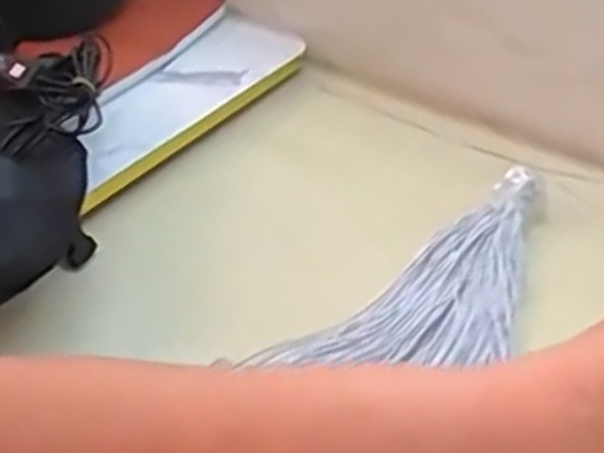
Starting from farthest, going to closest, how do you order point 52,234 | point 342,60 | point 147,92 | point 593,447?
point 342,60
point 147,92
point 52,234
point 593,447

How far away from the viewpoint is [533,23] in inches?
36.88

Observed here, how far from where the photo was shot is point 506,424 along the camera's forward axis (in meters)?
0.24

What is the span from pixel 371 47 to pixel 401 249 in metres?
0.32

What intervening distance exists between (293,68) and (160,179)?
245 mm

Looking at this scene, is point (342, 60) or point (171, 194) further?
point (342, 60)

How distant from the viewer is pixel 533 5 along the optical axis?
930 mm

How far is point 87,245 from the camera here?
70.9cm

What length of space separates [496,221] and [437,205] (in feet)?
0.17

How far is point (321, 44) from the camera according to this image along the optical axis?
1.03 metres

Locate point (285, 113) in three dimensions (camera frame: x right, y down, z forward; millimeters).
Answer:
(-16, -109, 922)

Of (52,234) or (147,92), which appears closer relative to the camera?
(52,234)

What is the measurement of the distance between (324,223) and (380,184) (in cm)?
7.5

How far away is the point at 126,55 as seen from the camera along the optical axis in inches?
35.98

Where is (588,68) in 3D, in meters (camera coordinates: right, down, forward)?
(0.266, -0.148, 0.914)

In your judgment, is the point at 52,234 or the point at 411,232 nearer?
the point at 52,234

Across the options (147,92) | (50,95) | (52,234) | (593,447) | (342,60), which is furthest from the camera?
(342,60)

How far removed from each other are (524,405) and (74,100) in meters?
0.58

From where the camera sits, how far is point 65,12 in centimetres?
97.0

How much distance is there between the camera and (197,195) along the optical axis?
798mm

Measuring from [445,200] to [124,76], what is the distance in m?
0.32

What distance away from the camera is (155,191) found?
797 millimetres

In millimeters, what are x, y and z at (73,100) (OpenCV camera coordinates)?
(-184, -101, 755)
